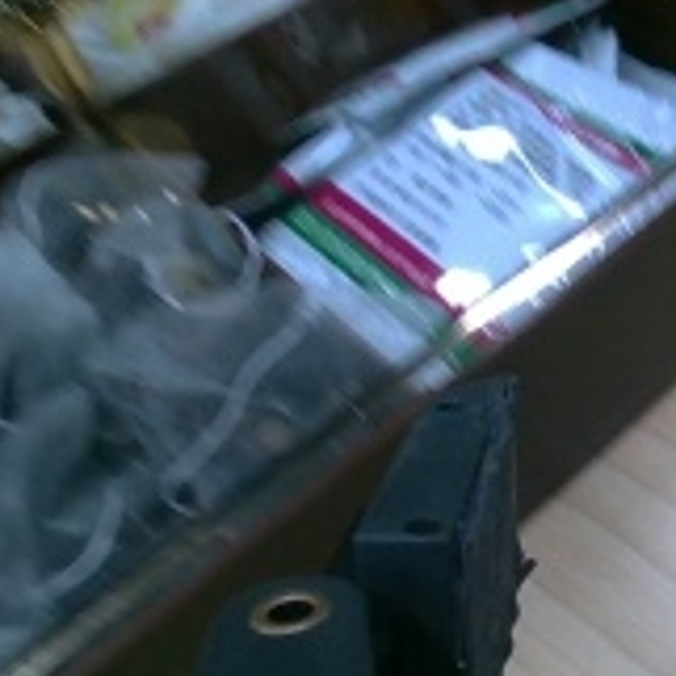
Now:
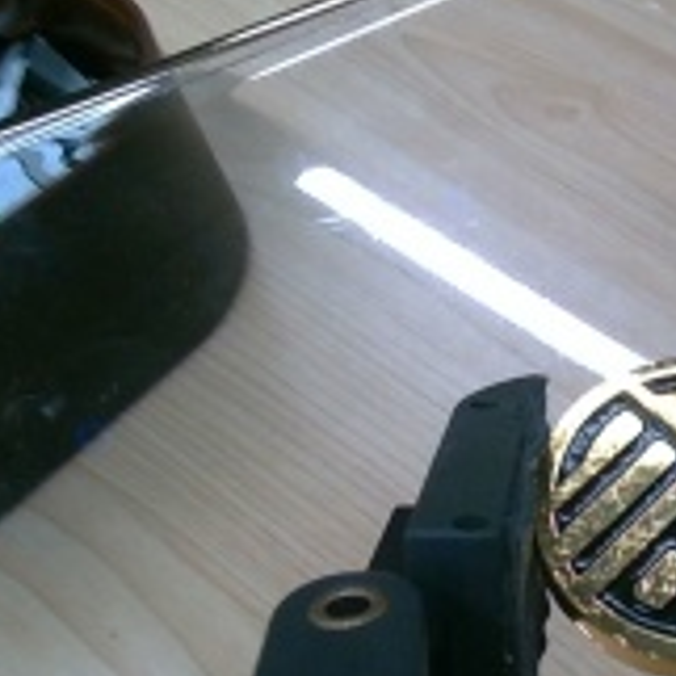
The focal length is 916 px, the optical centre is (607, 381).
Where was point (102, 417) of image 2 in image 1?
[671, 376]
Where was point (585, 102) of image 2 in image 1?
out of view
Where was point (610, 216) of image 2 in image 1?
out of view
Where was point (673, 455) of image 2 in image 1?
out of view
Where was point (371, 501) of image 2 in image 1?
out of view
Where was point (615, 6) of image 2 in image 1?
out of view
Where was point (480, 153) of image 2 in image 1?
out of view
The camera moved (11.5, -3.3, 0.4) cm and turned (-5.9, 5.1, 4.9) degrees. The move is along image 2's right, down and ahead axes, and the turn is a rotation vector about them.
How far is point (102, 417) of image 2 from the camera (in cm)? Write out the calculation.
Same point in image 1: (671, 376)
Lens distortion: small
Without the rotation = (671, 376) rotated by (5.9, -5.1, -4.9) degrees = (585, 279)
Parallax in x = 585 - 102 = 483 px
Pixels from centre = 585 - 607 = -22 px
Depth = (focal length · move right - pixels from centre · move ahead) / parallax = (916 · 11.5 - (-22) · 0.4) / 483 = (10534 - (-8.8)) / 483 = 10542.8 / 483 = 21.8 cm
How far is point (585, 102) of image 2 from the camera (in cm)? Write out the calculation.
Same point in image 1: out of view, so can't triangulate
Depth ≈ 27.4 cm
